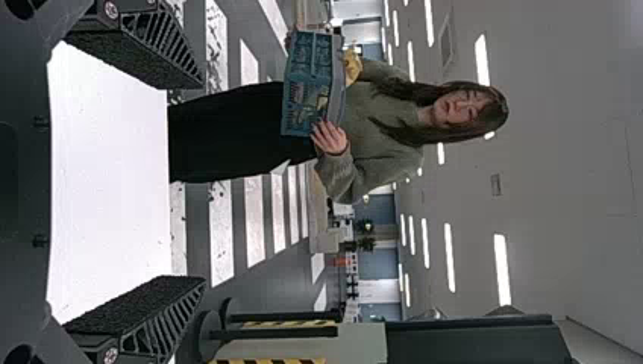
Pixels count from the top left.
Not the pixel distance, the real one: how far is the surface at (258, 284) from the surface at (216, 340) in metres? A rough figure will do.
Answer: 1.1 m
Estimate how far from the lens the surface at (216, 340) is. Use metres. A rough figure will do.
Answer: 2.2 m
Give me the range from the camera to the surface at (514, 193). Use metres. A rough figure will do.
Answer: 3.5 m
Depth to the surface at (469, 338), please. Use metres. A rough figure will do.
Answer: 1.4 m
